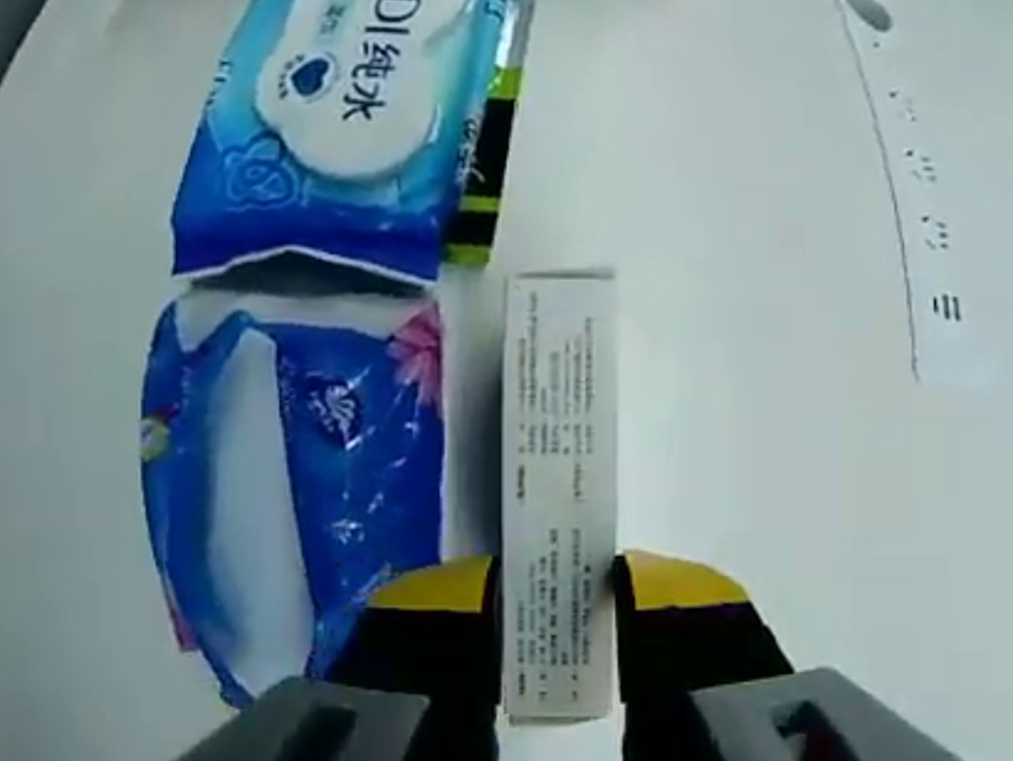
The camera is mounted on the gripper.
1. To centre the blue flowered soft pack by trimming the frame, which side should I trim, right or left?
Right.
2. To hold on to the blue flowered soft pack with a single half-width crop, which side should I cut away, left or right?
Right.
